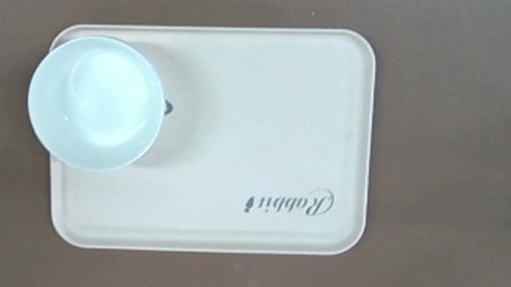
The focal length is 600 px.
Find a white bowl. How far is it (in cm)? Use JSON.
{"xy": [93, 105], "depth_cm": 56.0}
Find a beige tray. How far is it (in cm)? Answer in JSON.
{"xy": [267, 125], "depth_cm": 57.3}
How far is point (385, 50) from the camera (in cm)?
56.1
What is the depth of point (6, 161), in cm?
58.9
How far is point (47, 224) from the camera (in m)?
0.597
